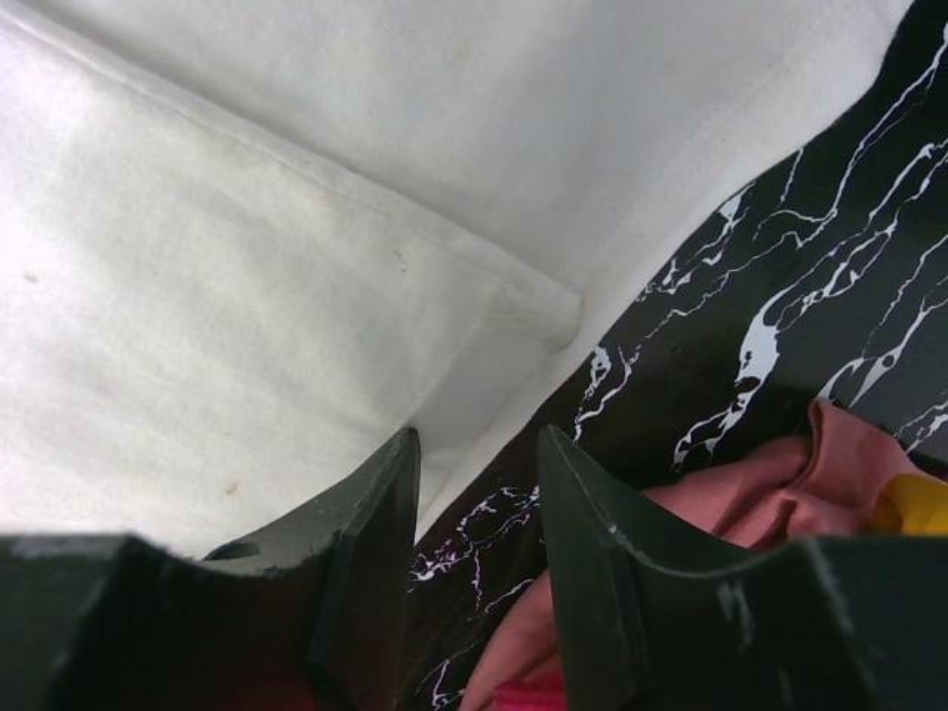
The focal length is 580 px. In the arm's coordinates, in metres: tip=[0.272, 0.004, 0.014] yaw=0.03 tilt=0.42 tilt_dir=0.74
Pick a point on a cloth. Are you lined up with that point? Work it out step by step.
Cloth: pixel (228, 171)
Going straight down, the gripper lands at: (464, 419)
Gap right in the picture: about -0.042 m
Gap up in the picture: about 0.070 m
Picture right, in the arm's axes = (cos(yaw), sin(yaw)) = (cos(0.03), sin(0.03)) = (1.000, 0.030)
Picture up, in the arm's axes = (-sin(yaw), cos(yaw)) = (-0.030, 1.000)
Move = gap right * picture right + gap up * picture up = -0.042 * (1.000, 0.030) + 0.070 * (-0.030, 1.000) = (-0.044, 0.069) m
Target = tip + move = (0.272, 0.004) + (-0.044, 0.069) = (0.228, 0.073) m
Length of the move = sqrt((-0.044)^2 + 0.069^2) = 0.082 m
Lined up (within 0.02 m)? 0.082 >= 0.02, so no
